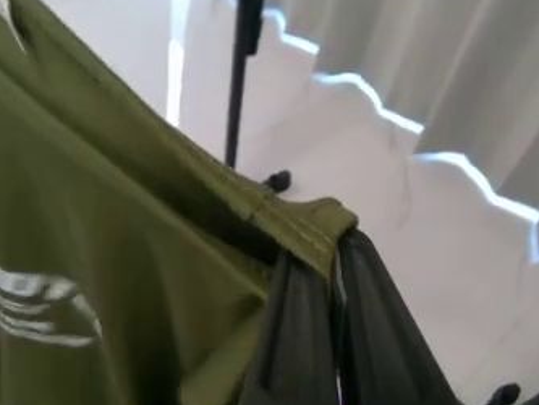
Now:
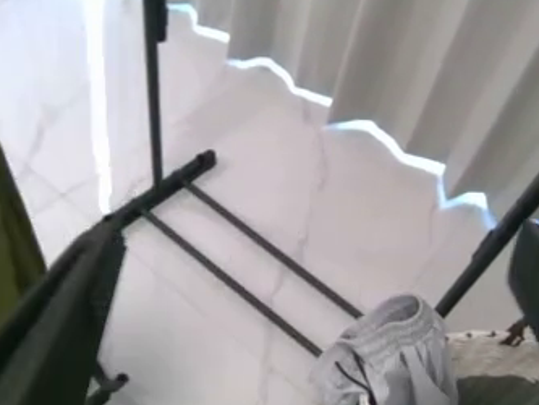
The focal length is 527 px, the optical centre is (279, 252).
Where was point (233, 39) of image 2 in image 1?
[323, 52]
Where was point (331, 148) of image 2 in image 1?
[415, 179]
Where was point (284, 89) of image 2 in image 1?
[370, 110]
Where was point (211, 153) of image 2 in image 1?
[286, 173]
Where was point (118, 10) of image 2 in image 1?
[205, 11]
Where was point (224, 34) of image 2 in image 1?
[313, 45]
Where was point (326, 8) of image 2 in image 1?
[429, 28]
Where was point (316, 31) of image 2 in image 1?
[415, 52]
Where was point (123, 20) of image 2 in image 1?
[209, 22]
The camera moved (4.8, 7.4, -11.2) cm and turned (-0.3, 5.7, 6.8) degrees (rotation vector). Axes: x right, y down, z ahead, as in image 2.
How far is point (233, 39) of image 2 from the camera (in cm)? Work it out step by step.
In image 1: (323, 52)
Lens distortion: small
Without the rotation = (323, 52) rotated by (0.3, -5.7, -6.8) degrees = (246, 48)
Disparity in x = 246 − 233 = 13 px
Pixels from centre = 246 − 279 = -33 px
Depth = (focal length × move right − pixels from centre × move ahead) ÷ disparity = (527 × 4.8 − (-33) × (-11.2)) ÷ 13 = (2529.6 − 369.6) ÷ 13 = 2160 ÷ 13 = 166.2 cm
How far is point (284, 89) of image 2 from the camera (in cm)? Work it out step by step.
In image 1: (370, 110)
Lens distortion: small
Without the rotation = (370, 110) rotated by (0.3, -5.7, -6.8) degrees = (300, 102)
Disparity in x = 300 − 284 = 16 px
Pixels from centre = 300 − 279 = 21 px
Depth = (focal length × move right − pixels from centre × move ahead) ÷ disparity = (527 × 4.8 − 21 × (-11.2)) ÷ 16 = (2529.6 − (-235.2)) ÷ 16 = 2764.8 ÷ 16 = 172.8 cm
